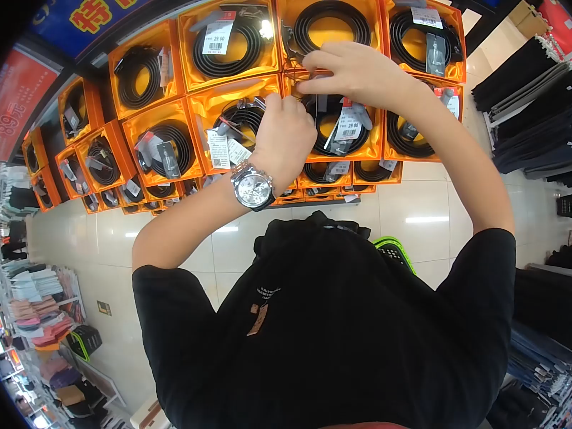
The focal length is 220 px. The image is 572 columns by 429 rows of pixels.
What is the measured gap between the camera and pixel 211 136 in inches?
13.26

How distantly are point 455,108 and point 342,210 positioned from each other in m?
1.276

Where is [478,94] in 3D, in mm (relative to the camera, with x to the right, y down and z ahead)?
(1799, -1200, 1258)

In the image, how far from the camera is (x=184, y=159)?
37.0 centimetres

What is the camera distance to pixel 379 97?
20.8 centimetres

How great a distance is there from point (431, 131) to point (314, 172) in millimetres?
406

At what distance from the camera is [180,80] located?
0.921 ft

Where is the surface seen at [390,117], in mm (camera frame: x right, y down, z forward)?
(162, -156, 297)

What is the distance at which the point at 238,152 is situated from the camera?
0.354 metres

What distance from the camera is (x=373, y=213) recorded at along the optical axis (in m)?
1.461

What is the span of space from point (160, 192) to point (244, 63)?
55.5 centimetres

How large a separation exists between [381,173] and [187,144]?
0.494m

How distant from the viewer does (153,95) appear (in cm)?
29.0

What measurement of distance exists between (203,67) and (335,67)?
0.693ft

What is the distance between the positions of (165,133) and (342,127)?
0.309 meters

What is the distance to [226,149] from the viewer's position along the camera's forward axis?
13.76 inches

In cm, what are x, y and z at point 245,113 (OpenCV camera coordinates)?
(-6.5, -15.6, 31.4)

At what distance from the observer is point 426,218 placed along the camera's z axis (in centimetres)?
136.9
